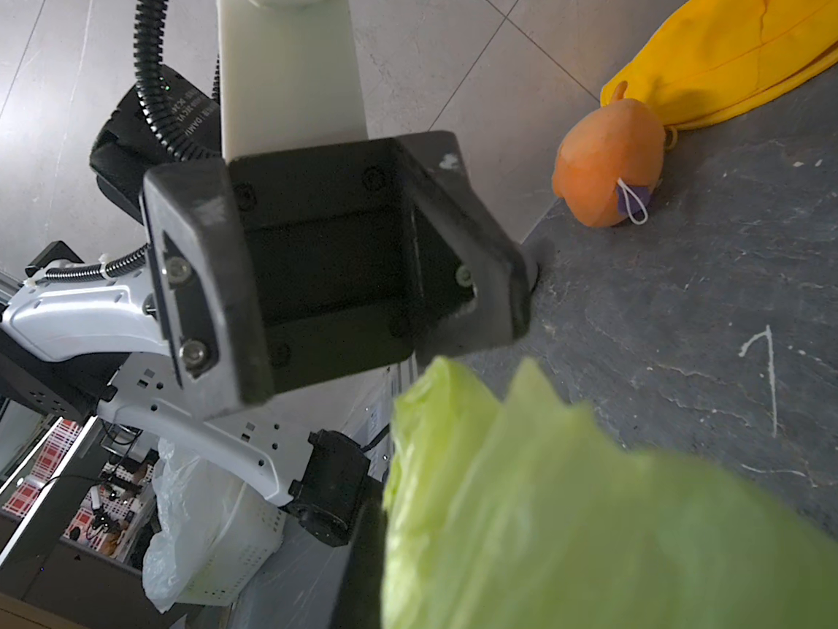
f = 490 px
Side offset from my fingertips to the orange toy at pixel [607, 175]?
Right: 18.5 cm
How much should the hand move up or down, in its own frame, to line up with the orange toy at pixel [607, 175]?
Down: 6.0 cm
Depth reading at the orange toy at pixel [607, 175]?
44.9 cm
